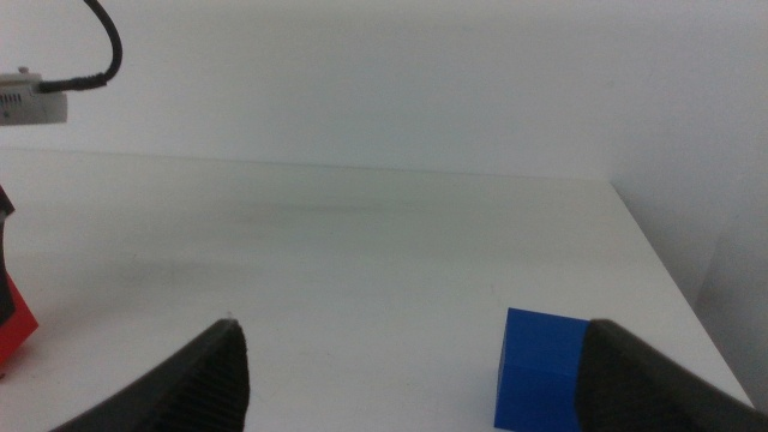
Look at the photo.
remaining TCP advance to the blue cube at x=543, y=365:
13.6 cm
fingertip-to-blue cube at x=543, y=365 lateral offset:
Right: 7.6 cm
